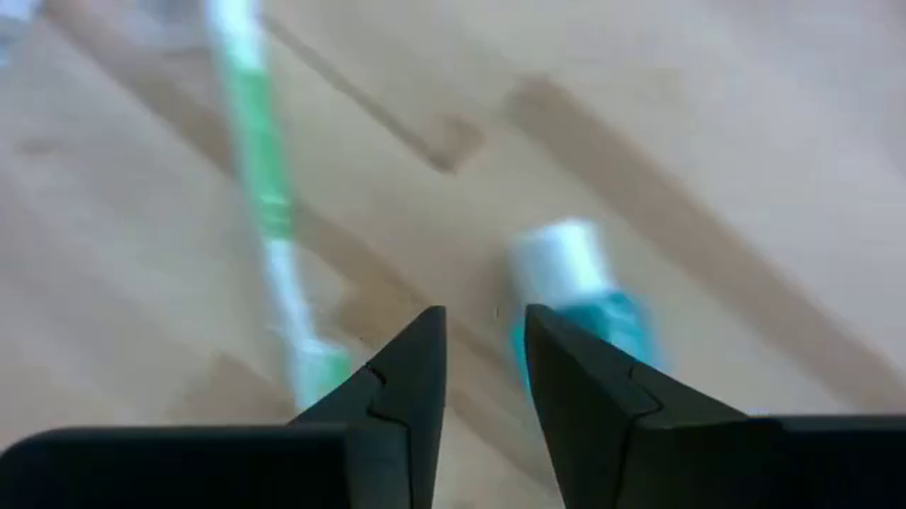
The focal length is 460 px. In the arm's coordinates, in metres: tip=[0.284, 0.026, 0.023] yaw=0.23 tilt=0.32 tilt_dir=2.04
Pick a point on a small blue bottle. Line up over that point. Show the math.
Small blue bottle: at (564, 280)
Going straight down, the gripper lands at: (492, 305)
Error right in the image ≈ 0.021 m
Error up in the image ≈ 0.010 m
Image right, in the arm's axes = (cos(yaw), sin(yaw)) = (cos(0.23), sin(0.23)) = (0.974, 0.228)
Image up, in the arm's axes = (-sin(yaw), cos(yaw)) = (-0.228, 0.974)
Move = error right × image right + error up × image up = 0.021 × (0.974, 0.228) + 0.010 × (-0.228, 0.974) = (0.018, 0.015) m
Target = tip + move = (0.284, 0.026) + (0.018, 0.015) = (0.302, 0.041) m
Length of the move = √(0.018² + 0.015²) = 0.023 m
Lined up to begin with (within 0.02 m)? 0.023 ≥ 0.02, so no
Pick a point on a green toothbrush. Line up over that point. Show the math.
Green toothbrush: at (319, 366)
Going straight down, the gripper lands at: (492, 305)
Error right in the image ≈ -0.054 m
Error up in the image ≈ -0.020 m
Image right, in the arm's axes = (cos(yaw), sin(yaw)) = (cos(0.23), sin(0.23)) = (0.974, 0.228)
Image up, in the arm's axes = (-sin(yaw), cos(yaw)) = (-0.228, 0.974)
Move = error right × image right + error up × image up = -0.054 × (0.974, 0.228) + (-0.020) × (-0.228, 0.974) = (-0.048, -0.032) m
Target = tip + move = (0.284, 0.026) + (-0.048, -0.032) = (0.236, -0.006) m
Length of the move = √((-0.048)² + (-0.032)²) = 0.058 m
Lined up to begin with (within 0.02 m)? 0.058 ≥ 0.02, so no
